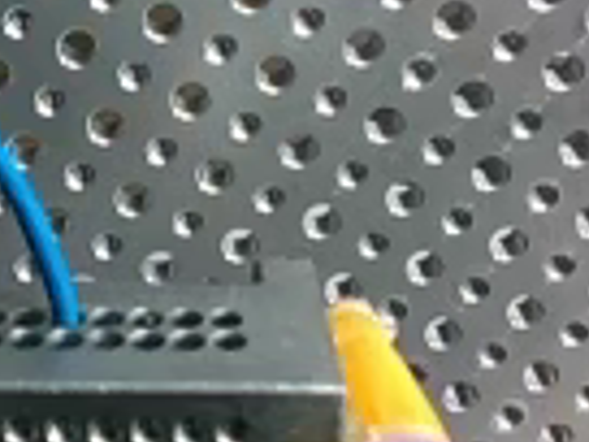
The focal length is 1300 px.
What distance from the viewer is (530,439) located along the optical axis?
353mm

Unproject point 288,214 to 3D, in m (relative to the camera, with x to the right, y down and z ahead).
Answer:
(-0.002, -0.002, 0.311)

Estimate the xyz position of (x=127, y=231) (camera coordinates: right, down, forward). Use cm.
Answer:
(-3.9, 0.3, 30.9)

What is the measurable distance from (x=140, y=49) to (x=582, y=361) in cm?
13.9

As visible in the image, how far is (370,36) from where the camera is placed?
0.297 m

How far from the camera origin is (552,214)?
0.320 metres

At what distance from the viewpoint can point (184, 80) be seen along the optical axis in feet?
0.954

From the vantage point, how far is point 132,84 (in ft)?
0.957

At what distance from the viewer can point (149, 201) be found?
0.305 meters

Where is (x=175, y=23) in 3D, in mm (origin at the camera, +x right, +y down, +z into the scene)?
(-26, -44, 288)

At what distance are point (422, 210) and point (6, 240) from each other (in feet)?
0.323

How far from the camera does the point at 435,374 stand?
340mm

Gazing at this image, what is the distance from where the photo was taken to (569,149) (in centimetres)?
31.6

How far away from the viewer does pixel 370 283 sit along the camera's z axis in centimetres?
32.4

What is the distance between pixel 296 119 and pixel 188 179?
29 mm
